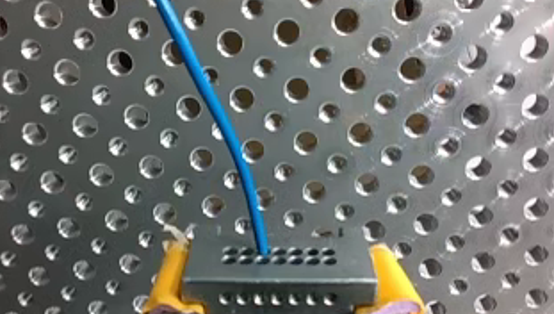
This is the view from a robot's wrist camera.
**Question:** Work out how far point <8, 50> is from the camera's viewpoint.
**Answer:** The z-distance from the camera to point <8, 50> is 0.192m.

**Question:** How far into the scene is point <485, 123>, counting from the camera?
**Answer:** From where the picture was taken, point <485, 123> is about 0.192m away.

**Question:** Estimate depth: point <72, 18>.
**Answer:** The estimated depth of point <72, 18> from the camera is 0.187m.

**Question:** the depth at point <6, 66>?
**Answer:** The z-distance from the camera to point <6, 66> is 0.194m.

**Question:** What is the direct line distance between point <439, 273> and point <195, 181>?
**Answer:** Measured in 3D, the distance from point <439, 273> to point <195, 181> is 0.104m.

